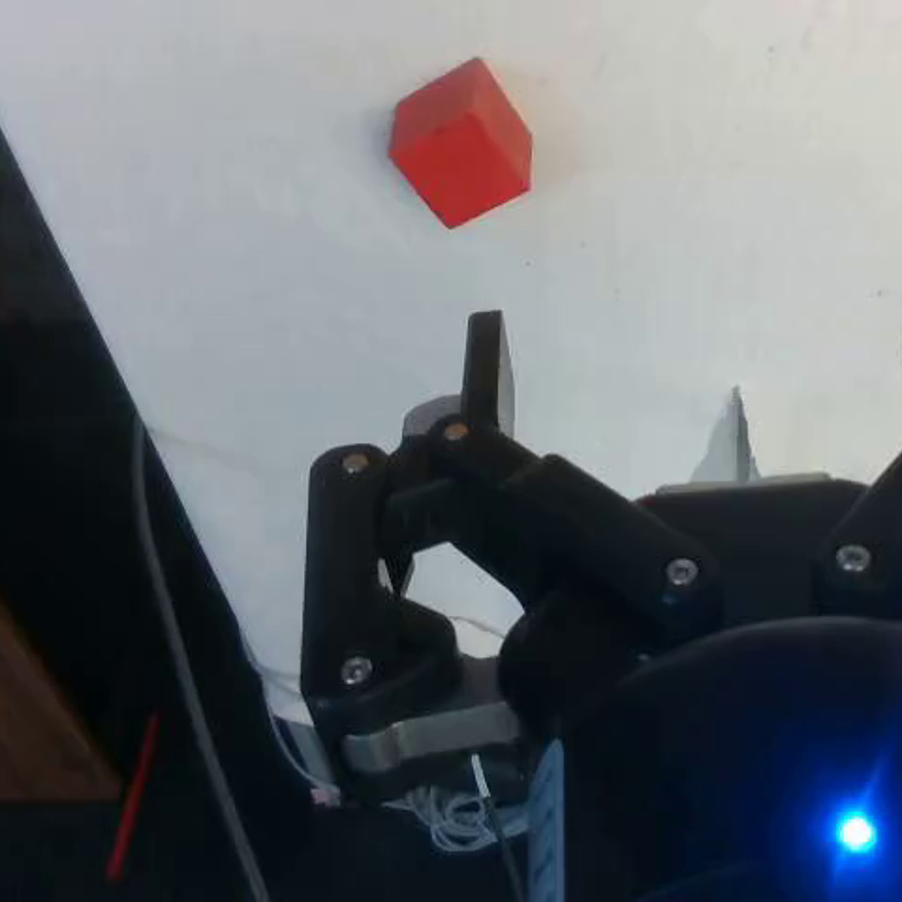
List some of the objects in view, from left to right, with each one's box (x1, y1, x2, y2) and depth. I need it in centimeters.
white cable: [385, 787, 528, 853], 105.6 cm
red cube: [389, 58, 532, 227], 52.9 cm

